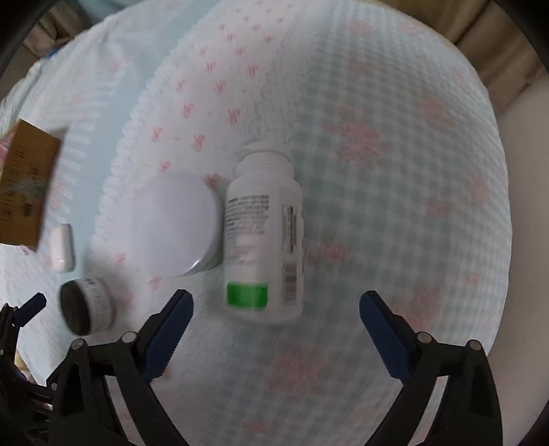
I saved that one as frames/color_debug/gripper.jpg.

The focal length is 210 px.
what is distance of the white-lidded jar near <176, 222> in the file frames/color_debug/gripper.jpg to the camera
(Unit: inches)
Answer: 4.7
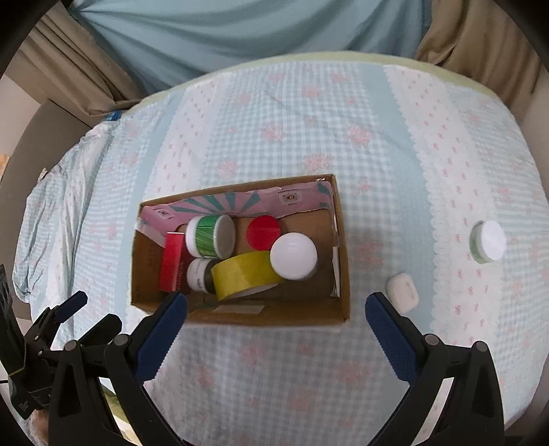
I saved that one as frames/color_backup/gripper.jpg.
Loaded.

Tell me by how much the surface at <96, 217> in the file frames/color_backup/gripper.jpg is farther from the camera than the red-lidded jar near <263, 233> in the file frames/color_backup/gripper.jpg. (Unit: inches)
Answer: 6.6
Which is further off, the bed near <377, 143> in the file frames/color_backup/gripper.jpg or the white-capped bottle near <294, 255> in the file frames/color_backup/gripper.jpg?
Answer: bed
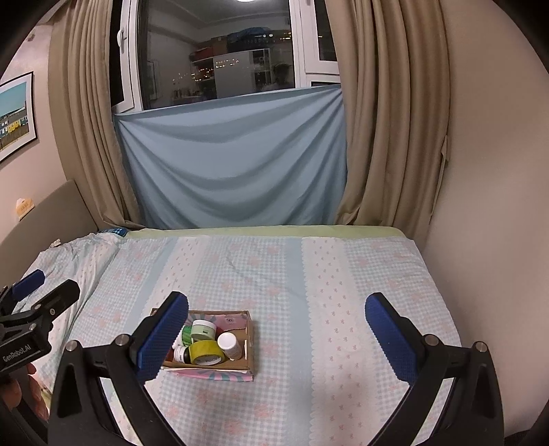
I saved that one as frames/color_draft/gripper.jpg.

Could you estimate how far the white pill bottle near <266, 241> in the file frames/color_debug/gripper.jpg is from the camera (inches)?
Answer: 4.6
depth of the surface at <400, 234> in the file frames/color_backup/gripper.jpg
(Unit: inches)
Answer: 10.9
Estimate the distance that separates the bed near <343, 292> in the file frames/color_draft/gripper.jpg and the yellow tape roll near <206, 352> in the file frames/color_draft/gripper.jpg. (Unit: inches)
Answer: 18.2
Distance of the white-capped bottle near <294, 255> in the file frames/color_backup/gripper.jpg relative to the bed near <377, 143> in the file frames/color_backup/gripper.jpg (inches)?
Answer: 10.6
